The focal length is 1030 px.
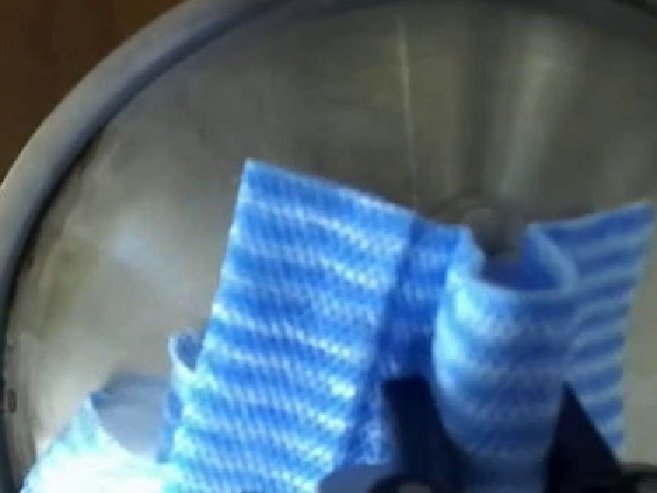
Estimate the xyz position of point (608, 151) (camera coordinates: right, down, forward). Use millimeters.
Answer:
(50, -17, 187)

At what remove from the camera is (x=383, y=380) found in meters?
0.164

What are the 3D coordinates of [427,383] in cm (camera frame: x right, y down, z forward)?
(1.6, 2.2, 16.3)

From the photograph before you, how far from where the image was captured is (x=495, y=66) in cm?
18.3

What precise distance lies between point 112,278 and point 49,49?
94mm

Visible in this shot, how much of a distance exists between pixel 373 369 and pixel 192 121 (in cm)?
5.8

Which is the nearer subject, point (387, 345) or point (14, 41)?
point (387, 345)

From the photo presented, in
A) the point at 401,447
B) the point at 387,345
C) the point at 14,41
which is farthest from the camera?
the point at 14,41

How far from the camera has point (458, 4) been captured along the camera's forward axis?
0.181 m

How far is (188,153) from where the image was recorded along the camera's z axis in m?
0.189

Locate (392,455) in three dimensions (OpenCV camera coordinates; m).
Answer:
(0.009, 0.030, 0.144)

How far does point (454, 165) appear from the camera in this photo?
0.187 meters

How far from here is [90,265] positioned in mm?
196

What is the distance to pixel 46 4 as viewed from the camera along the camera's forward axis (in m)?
0.262

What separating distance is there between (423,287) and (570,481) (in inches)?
1.49

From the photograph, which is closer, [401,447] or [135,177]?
[401,447]

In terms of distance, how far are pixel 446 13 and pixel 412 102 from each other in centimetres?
1.6

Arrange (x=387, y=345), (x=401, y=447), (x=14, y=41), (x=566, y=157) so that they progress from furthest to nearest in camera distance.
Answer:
1. (x=14, y=41)
2. (x=566, y=157)
3. (x=387, y=345)
4. (x=401, y=447)

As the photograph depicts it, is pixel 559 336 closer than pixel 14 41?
Yes

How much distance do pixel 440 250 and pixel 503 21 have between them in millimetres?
46

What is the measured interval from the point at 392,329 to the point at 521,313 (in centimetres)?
2.5

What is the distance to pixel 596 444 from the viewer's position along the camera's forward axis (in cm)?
14.3

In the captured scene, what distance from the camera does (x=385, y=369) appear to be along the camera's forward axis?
0.164m
